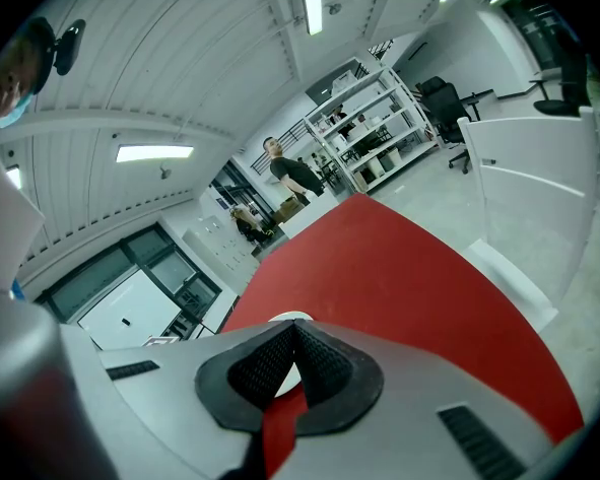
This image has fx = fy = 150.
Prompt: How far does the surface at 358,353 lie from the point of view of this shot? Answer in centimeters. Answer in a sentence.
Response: The distance from the camera to the surface at 358,353 comes out to 6.1 cm.

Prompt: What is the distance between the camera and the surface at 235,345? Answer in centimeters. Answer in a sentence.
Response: Seen from the camera, the surface at 235,345 lies at a depth of 6.6 cm.

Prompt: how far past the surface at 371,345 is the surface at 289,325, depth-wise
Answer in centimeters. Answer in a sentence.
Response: The front-to-back separation from the surface at 371,345 back to the surface at 289,325 is 2.3 cm.

